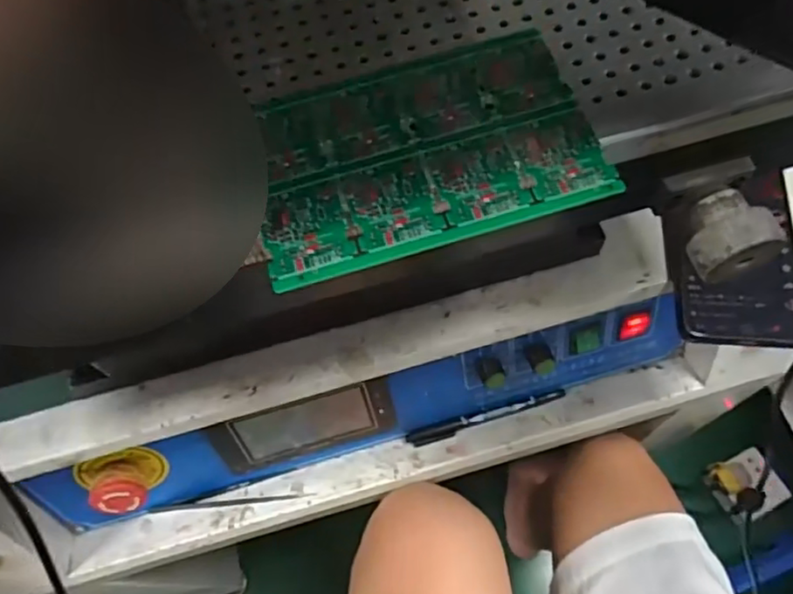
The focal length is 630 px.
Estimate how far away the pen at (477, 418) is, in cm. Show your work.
Edge pixels: (406, 441), (565, 393)
True size across the view ≈ 14.0 cm
Apparent size = √((565 - 406)² + (441 - 393)²) = 166 px
Depth = focal length · true size / apparent size = 630 · 14.0 / 166 = 53.1 cm
